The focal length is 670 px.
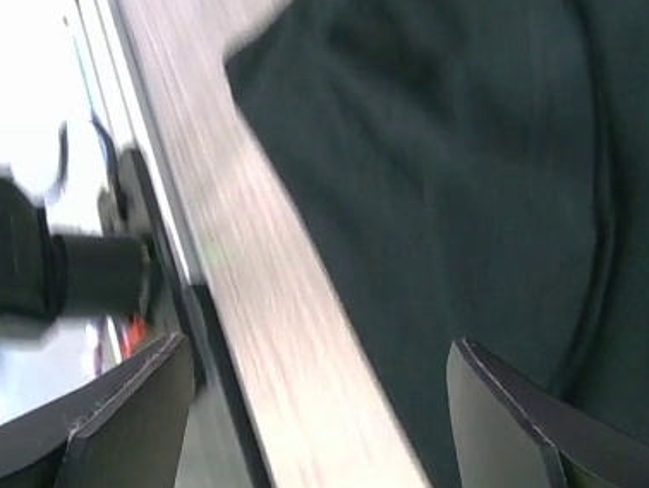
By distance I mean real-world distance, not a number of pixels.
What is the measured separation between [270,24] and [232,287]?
14.7cm

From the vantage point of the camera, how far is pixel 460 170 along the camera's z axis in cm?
25.6

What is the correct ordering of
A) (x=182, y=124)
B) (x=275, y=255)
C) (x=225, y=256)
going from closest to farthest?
(x=275, y=255), (x=225, y=256), (x=182, y=124)

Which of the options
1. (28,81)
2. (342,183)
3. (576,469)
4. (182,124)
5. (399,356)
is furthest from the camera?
(28,81)

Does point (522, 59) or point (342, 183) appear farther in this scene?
point (342, 183)

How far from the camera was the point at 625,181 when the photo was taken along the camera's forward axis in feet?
0.683

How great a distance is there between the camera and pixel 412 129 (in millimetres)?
276

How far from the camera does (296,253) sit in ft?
1.131

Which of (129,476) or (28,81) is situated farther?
(28,81)

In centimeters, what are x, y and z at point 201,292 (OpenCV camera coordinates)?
(-7.5, 3.0, 41.1)

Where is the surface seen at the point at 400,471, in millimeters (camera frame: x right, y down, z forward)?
(32, 96, 279)

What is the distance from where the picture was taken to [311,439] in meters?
0.326

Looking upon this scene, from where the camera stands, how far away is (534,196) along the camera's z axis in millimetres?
232

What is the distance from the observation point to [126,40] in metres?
0.533

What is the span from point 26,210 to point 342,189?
198 millimetres

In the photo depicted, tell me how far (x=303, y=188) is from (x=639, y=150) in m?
0.165

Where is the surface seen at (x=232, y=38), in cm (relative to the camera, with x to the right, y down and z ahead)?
(-5.5, -12.2, 40.5)

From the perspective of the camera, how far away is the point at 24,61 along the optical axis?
0.654m

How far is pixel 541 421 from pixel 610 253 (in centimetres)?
13.4

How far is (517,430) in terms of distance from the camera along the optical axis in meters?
0.092

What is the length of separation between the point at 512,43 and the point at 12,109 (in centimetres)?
59.9

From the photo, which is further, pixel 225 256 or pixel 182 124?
pixel 182 124

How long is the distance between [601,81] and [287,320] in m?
0.193
